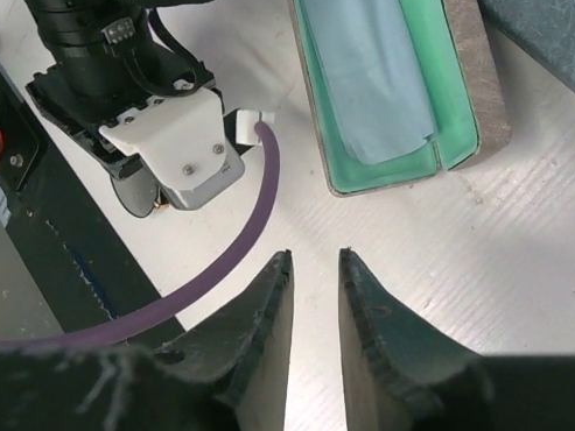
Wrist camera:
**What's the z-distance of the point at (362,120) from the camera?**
30.2 centimetres.

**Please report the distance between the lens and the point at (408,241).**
31.2 centimetres.

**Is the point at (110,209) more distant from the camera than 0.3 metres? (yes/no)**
Yes.

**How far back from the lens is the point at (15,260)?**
54.5 centimetres.

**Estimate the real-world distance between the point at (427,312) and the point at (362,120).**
12.5 centimetres.

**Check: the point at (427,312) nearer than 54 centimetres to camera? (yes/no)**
Yes.

